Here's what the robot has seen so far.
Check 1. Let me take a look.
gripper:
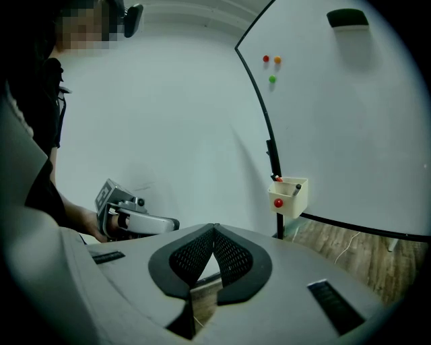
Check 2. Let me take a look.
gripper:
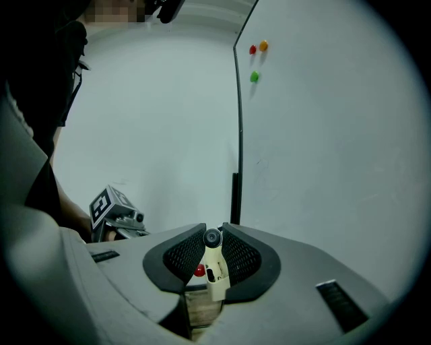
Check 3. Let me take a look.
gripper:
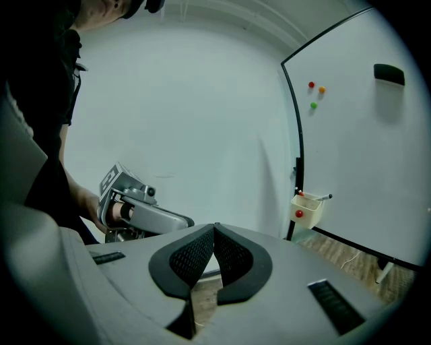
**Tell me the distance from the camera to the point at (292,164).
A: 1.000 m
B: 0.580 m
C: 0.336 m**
A

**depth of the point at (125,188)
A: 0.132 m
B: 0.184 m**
A

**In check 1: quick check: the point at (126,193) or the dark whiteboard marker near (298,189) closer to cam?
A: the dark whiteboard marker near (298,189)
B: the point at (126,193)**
B

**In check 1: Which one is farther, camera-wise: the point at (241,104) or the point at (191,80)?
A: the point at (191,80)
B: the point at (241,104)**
B

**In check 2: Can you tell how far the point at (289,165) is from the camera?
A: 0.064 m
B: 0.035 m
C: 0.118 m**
C

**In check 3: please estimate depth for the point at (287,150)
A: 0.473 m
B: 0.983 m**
B

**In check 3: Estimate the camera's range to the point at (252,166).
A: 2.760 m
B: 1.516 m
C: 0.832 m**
C

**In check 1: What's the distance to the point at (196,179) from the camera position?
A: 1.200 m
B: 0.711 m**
B

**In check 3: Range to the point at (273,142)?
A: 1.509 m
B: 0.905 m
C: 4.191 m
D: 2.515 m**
B

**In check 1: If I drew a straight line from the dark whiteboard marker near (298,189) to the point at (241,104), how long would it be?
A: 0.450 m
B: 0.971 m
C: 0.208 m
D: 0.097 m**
B

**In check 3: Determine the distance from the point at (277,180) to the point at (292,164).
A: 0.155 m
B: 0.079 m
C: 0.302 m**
C

